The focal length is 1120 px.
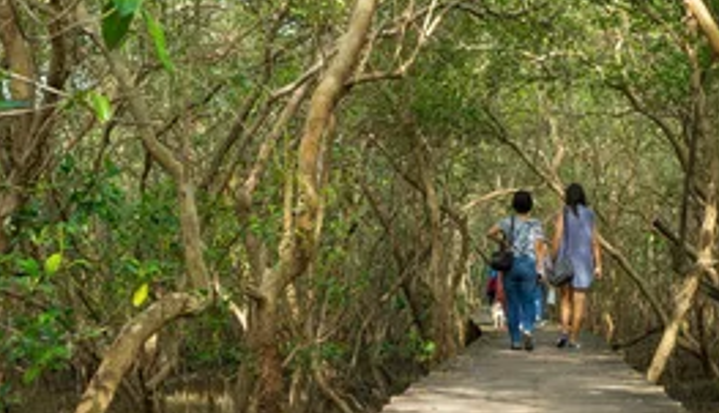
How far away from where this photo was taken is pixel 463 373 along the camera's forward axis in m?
8.98

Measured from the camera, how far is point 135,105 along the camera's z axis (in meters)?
4.37

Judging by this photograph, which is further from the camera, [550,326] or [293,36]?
[550,326]

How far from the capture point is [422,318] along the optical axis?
13321mm

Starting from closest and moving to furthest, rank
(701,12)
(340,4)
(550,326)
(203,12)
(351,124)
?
(701,12) < (340,4) < (203,12) < (351,124) < (550,326)

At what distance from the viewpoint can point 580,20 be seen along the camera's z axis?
11.8 m

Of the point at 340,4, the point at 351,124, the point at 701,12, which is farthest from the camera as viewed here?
the point at 351,124

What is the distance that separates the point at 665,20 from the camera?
353 inches

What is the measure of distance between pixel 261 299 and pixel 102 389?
77.2 inches

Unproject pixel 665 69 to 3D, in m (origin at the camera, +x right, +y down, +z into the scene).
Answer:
(2.72, -1.22, 9.73)

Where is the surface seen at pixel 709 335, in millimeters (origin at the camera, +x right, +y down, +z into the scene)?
(4469, 1647, 13869)

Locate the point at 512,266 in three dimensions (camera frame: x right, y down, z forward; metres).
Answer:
(1.41, 0.55, 10.16)

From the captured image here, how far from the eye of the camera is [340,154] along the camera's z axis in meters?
9.49

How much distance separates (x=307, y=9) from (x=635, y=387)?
11.6 feet

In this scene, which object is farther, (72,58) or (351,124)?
(351,124)

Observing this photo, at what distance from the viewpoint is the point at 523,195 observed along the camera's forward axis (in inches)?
387

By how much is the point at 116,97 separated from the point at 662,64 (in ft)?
18.4

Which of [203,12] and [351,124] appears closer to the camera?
[203,12]

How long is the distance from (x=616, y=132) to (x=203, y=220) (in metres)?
12.3

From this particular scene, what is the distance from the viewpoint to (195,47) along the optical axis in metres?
8.53

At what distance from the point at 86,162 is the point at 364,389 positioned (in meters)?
5.67

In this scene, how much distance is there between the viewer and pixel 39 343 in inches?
153

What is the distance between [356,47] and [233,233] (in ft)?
7.00
